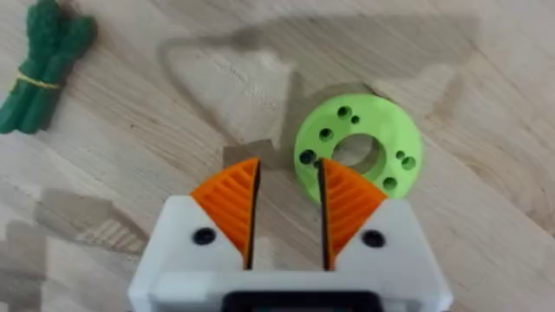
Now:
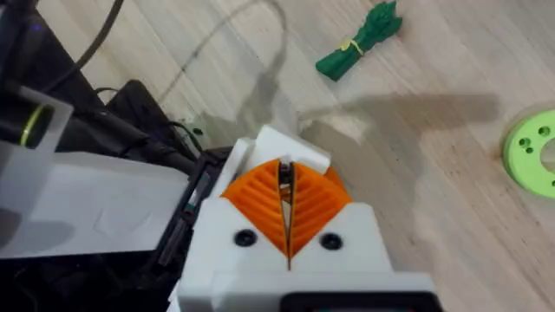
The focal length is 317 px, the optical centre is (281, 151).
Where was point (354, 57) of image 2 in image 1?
[44, 93]
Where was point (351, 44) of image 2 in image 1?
[19, 79]
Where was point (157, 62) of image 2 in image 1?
out of view
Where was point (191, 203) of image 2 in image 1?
out of view
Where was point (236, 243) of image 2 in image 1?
on the gripper
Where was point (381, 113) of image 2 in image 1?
[128, 158]
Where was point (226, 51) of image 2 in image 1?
out of view
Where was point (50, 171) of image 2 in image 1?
out of view
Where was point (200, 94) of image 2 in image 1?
out of view
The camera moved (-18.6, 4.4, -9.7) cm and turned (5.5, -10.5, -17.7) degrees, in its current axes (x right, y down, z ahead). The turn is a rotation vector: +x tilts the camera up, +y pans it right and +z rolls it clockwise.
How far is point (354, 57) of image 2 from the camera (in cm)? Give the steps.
Match in image 1: (44, 93)
Lens distortion: small
Without the rotation = (44, 93) rotated by (-5.5, 10.5, 17.7) degrees = (147, 75)
Shift in x = 147 - 354 = -207 px
Pixels from centre = 147 - 281 = -134 px
Depth = (focal length · move right - pixels from centre · move ahead) / shift = (317 · (-18.6) - (-134) · (-9.7)) / (-207) = (-5896.2 - 1299.8) / (-207) = -7196 / (-207) = 34.8 cm
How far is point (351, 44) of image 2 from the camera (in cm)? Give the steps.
Match in image 1: (19, 79)
Lens distortion: small
Without the rotation = (19, 79) rotated by (-5.5, 10.5, 17.7) degrees = (133, 59)
Shift in x = 133 - 351 = -218 px
Pixels from centre = 133 - 281 = -148 px
Depth = (focal length · move right - pixels from centre · move ahead) / shift = (317 · (-18.6) - (-148) · (-9.7)) / (-218) = (-5896.2 - 1435.6) / (-218) = -7331.8 / (-218) = 33.6 cm
